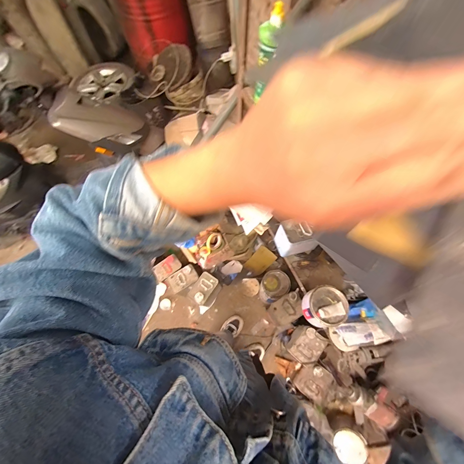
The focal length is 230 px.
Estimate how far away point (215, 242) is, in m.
1.244
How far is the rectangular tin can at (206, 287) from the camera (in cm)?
135.6
